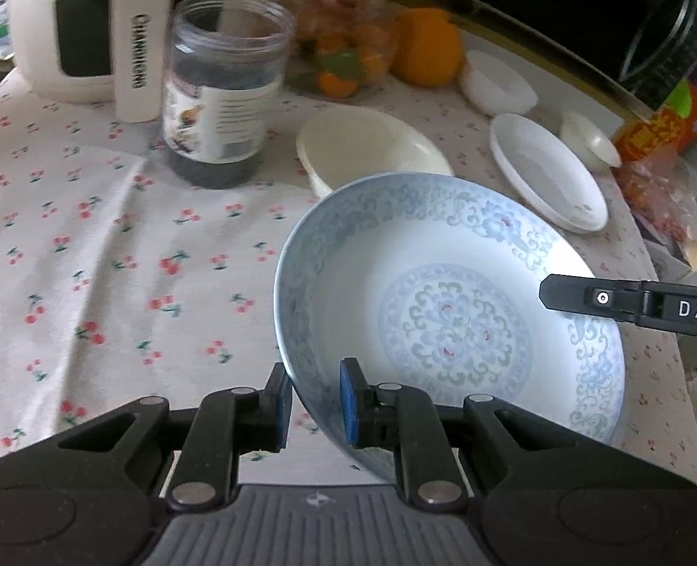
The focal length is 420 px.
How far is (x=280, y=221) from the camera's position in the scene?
0.279 meters

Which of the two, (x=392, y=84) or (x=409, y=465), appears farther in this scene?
(x=392, y=84)

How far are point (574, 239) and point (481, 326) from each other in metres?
0.280

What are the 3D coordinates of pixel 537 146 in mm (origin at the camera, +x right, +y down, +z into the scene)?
(242, -170, 469)

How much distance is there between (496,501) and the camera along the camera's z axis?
57 mm

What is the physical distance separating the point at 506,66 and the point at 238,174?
1.415 feet

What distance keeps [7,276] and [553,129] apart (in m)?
0.681

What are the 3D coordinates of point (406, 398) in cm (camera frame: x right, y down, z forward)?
(1.5, 2.9, 10.2)

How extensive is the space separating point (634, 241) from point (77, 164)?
2.061ft

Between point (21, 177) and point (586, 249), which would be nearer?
point (21, 177)

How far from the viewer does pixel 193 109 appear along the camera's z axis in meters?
0.218

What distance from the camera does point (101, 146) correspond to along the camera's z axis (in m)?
0.260

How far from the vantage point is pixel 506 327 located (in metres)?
0.208

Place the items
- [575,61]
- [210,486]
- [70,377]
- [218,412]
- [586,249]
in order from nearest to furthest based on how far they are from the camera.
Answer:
[210,486] < [218,412] < [70,377] < [586,249] < [575,61]

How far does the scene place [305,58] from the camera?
346mm

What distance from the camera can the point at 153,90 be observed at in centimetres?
23.2

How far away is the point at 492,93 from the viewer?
439mm

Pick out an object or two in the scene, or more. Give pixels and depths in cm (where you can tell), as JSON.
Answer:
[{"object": "dark-filled clear jar", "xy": [223, 89]}, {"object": "blue-patterned plate", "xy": [431, 285], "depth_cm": 21.2}]
